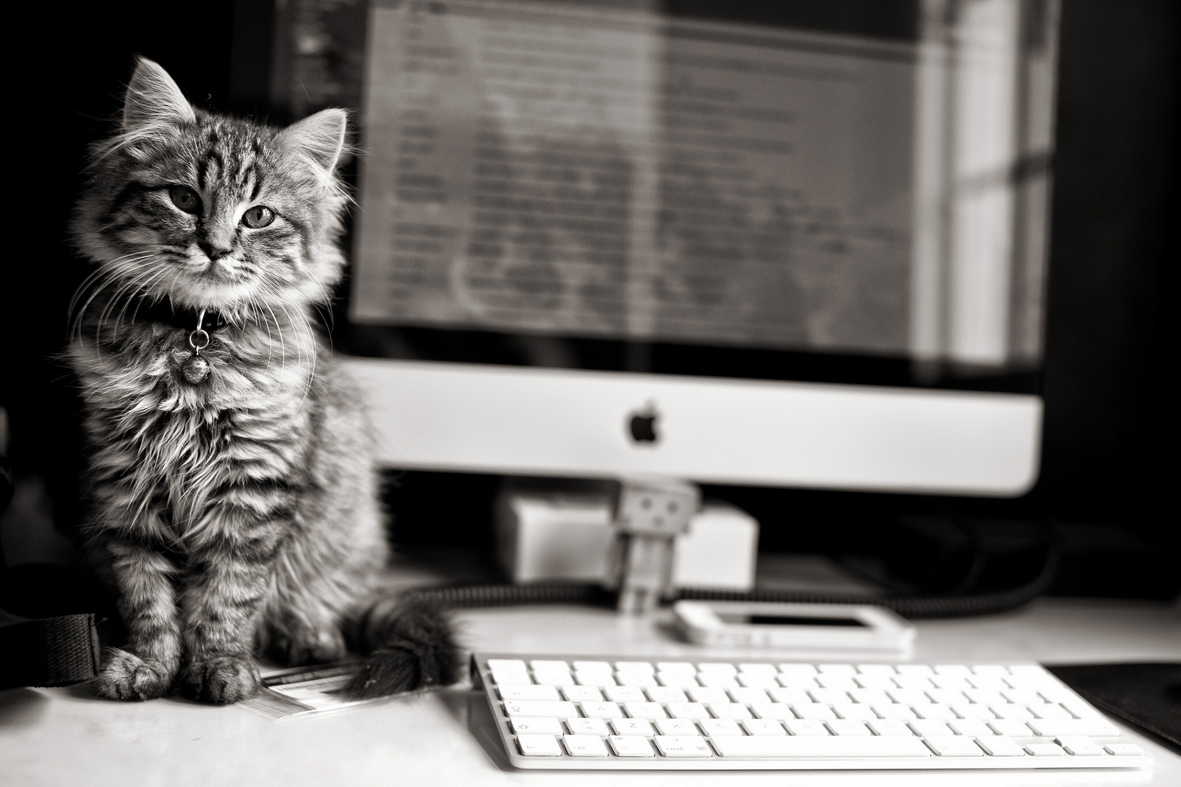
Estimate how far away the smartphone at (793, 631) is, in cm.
82.2
